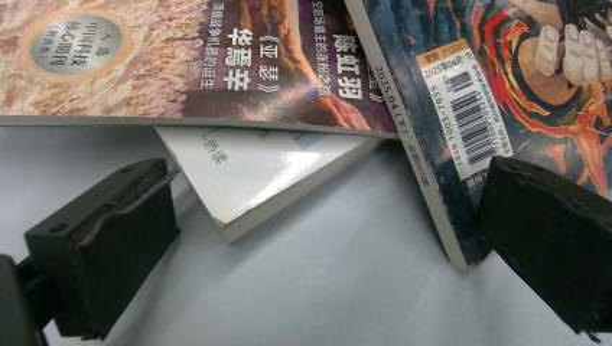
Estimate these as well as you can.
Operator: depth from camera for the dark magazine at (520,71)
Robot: The depth is 10.2cm.
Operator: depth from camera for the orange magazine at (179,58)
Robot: The depth is 9.3cm.
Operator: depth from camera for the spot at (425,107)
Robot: The depth is 9.1cm.
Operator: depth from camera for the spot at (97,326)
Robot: The depth is 5.8cm.
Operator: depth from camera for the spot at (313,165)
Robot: The depth is 9.0cm.
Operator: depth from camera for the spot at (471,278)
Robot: The depth is 9.9cm.
